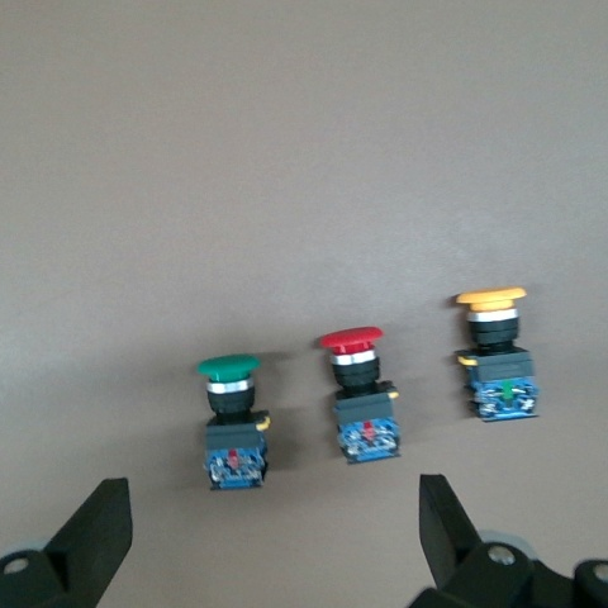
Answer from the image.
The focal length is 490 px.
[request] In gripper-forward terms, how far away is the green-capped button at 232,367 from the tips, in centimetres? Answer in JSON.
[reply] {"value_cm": 12.8}
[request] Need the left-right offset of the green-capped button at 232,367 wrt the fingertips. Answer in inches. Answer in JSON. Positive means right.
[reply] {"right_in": -1.3}
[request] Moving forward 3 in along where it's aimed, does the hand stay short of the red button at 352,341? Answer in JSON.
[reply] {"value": true}
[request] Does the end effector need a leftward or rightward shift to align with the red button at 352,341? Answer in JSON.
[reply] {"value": "right"}
